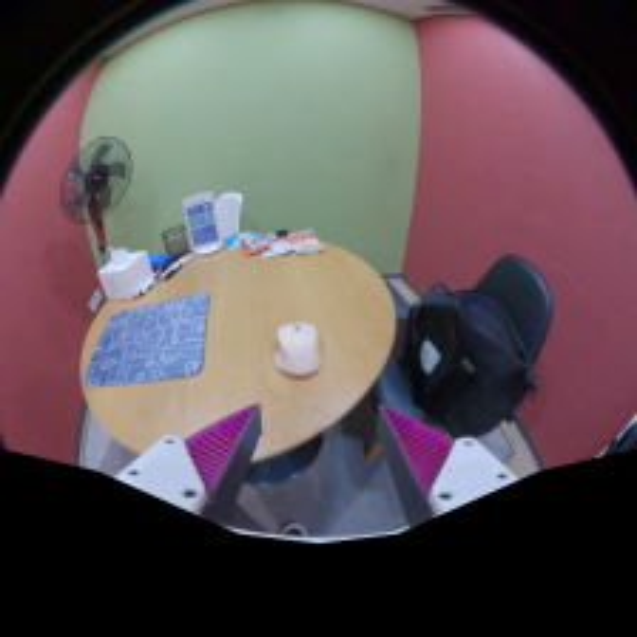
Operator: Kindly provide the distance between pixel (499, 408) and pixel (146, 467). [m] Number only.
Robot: 0.605
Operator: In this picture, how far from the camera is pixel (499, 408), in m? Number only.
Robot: 0.417
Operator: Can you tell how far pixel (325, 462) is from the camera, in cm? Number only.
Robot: 92.5
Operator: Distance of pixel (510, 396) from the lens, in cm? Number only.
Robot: 39.4
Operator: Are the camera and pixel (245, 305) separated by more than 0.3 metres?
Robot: yes
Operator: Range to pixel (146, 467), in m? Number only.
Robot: 0.065
